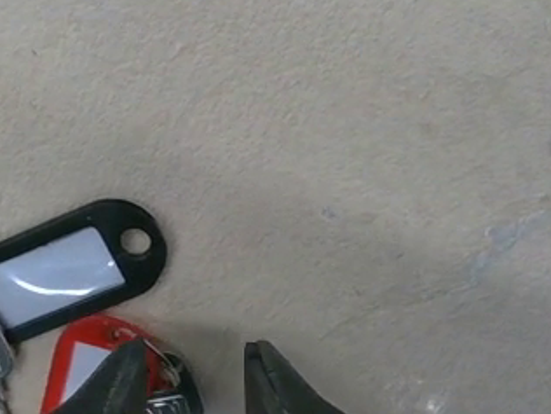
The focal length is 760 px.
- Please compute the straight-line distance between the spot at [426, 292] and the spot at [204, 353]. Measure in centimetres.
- 4.9 centimetres or so.
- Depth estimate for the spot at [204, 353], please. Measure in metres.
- The depth is 0.164 metres.
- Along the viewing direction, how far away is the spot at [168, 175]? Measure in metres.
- 0.154 metres.
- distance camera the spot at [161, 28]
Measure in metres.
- The camera is 0.148 metres from the spot at [161, 28].
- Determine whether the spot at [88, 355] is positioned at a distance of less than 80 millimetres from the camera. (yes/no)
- no
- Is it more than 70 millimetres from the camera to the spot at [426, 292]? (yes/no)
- yes
